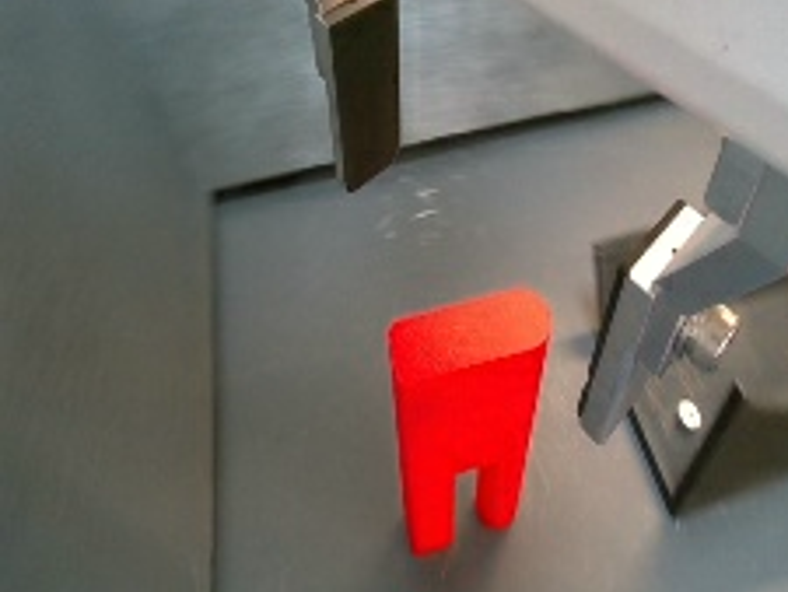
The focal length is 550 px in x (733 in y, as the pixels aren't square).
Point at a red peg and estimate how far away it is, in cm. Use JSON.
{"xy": [464, 376], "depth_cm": 17.3}
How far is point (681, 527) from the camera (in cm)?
25.4
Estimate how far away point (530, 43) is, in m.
0.370
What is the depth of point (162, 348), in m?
0.266
